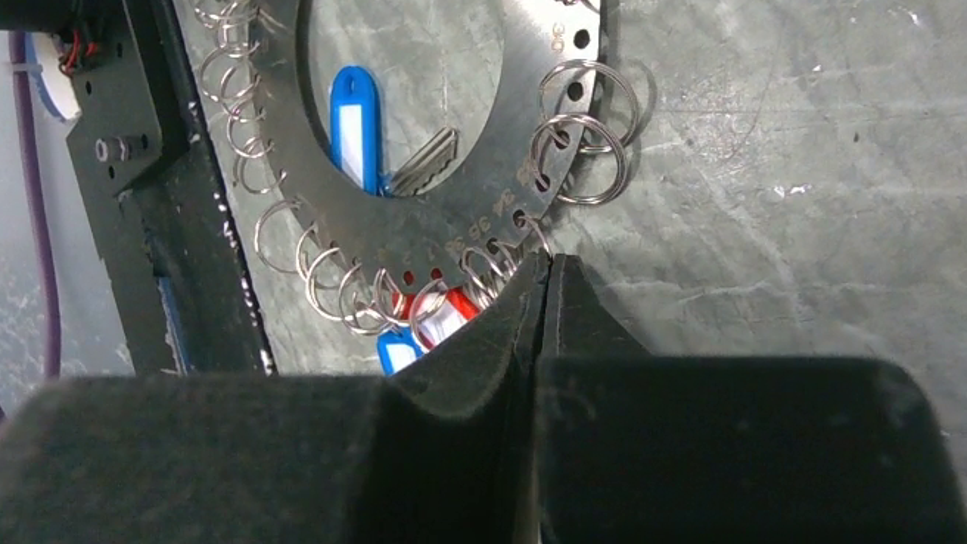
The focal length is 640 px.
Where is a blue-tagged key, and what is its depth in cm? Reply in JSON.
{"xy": [354, 92], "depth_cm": 19.2}
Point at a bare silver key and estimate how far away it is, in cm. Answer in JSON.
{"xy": [432, 158], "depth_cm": 17.7}
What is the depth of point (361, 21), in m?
0.19
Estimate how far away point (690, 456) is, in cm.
3.1
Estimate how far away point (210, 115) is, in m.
0.25
